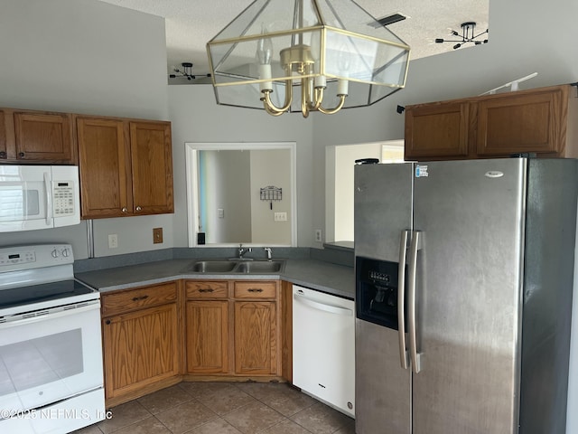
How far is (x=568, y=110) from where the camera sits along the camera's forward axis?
2014 mm

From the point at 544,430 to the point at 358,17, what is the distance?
6.96ft

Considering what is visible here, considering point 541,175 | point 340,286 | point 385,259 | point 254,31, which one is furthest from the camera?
point 340,286

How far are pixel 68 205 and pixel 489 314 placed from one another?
101 inches

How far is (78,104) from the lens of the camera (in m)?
3.20

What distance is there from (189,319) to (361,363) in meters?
1.44

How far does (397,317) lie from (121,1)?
120 inches

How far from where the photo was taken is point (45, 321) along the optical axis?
8.33ft

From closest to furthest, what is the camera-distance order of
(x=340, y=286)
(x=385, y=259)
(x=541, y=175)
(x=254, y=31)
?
(x=254, y=31) < (x=541, y=175) < (x=385, y=259) < (x=340, y=286)

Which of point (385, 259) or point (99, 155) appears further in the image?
point (99, 155)

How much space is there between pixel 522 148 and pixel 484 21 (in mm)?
1990

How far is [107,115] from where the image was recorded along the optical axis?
3.35 m

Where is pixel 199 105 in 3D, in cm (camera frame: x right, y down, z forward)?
(-81, -100, 379)

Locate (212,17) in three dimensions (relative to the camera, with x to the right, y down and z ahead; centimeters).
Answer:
(-62, -162, 344)

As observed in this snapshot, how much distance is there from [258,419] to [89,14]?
321 cm

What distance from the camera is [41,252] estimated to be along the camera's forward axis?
2920 millimetres

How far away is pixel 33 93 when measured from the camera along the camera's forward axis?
299cm

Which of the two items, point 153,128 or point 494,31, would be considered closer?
point 494,31

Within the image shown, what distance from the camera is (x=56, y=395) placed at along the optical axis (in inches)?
103

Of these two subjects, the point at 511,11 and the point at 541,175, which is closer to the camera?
the point at 541,175

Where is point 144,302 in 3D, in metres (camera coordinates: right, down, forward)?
(-1.04, 0.62, 3.06)

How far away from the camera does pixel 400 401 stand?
2312 mm

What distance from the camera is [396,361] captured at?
231 centimetres
